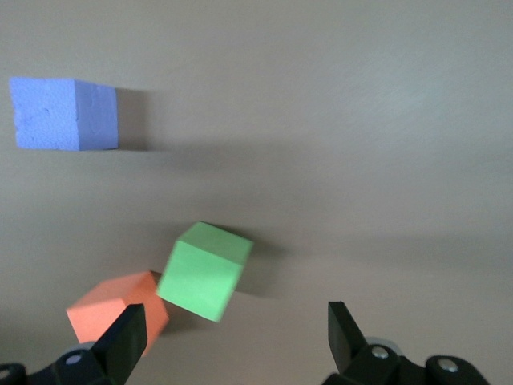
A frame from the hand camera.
From the hand's current position, the orange block is to the left.
On the wrist cam picture, the orange block is away from where the fingers aim, vertically, by 6.3 cm down.
The forward offset of the orange block from the gripper's fingertips along the gripper's axis is 11.2 cm.
